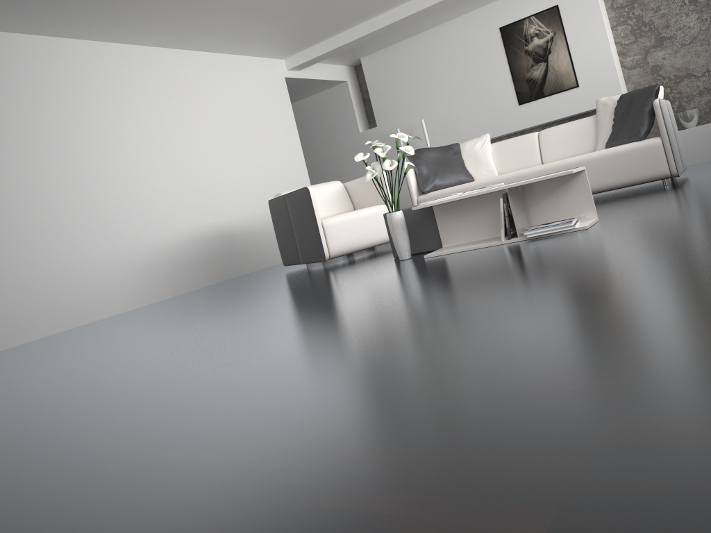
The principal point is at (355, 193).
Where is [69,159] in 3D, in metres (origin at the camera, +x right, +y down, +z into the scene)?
(-2.46, -0.29, 5.26)

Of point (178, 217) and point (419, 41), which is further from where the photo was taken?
point (419, 41)

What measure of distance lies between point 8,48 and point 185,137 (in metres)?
1.79

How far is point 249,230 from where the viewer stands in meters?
6.77

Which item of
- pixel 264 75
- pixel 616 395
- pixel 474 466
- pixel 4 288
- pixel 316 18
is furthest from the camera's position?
pixel 264 75

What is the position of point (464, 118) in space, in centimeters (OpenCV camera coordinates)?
(143, -98, 801)

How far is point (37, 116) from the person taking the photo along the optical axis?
510 cm

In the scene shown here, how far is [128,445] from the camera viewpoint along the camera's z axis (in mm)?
1327

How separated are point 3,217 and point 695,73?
22.7 feet

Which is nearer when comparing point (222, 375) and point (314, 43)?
point (222, 375)

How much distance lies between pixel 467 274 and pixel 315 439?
5.34 feet

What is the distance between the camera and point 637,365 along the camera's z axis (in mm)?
1059

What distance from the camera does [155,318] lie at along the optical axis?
4.10m

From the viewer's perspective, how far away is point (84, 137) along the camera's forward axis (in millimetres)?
5409

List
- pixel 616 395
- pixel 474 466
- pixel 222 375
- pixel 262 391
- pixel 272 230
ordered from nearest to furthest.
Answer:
pixel 474 466 → pixel 616 395 → pixel 262 391 → pixel 222 375 → pixel 272 230

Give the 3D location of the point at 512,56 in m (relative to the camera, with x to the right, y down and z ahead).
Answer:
(1.93, -1.69, 7.56)

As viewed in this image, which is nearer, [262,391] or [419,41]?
[262,391]

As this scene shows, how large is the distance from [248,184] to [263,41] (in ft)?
5.38

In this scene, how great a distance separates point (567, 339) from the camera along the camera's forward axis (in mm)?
1311

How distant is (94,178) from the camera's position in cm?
540

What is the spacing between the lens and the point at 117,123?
225 inches

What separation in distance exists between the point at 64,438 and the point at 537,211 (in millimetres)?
2774

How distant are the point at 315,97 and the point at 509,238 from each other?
636 centimetres
